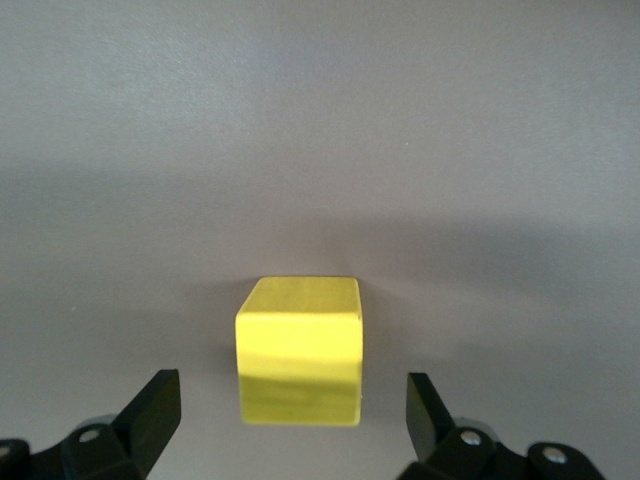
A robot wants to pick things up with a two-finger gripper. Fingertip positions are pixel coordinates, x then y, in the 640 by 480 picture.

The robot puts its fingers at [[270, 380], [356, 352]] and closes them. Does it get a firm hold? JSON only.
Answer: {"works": false, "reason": "too_narrow"}

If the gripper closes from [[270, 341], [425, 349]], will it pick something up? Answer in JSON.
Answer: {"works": false, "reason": "finger_hits_object"}

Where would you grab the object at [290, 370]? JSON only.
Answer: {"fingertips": [[229, 338], [383, 341]]}

